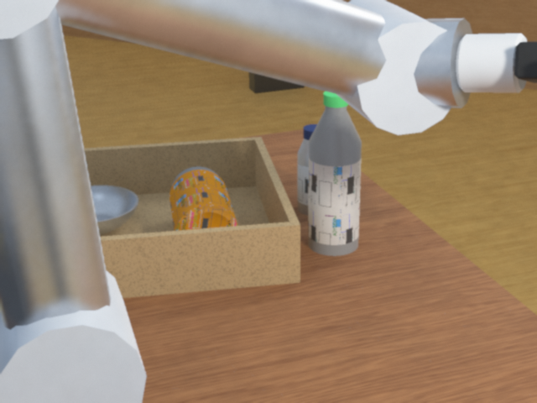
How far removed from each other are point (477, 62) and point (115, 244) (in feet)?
1.511

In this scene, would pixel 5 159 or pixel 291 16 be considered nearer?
pixel 5 159

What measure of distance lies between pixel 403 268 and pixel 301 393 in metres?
0.283

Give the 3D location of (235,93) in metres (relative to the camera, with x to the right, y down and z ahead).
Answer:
(-0.144, -0.468, 3.984)

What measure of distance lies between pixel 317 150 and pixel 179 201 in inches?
7.24

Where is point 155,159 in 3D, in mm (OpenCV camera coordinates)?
(-160, -60, 1298)

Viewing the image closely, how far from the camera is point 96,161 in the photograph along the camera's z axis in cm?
128.6

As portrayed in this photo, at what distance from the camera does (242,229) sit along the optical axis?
3.416 feet

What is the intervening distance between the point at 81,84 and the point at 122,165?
9.686ft

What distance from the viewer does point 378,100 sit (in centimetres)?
78.0

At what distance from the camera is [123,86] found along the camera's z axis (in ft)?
13.435

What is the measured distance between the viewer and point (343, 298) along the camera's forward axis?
1046 millimetres

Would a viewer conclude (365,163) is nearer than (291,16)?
No

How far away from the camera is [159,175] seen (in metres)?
1.309

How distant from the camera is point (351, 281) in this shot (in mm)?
1081

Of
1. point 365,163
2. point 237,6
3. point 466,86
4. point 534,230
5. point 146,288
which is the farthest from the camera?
point 365,163

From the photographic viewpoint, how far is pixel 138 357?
62.6cm
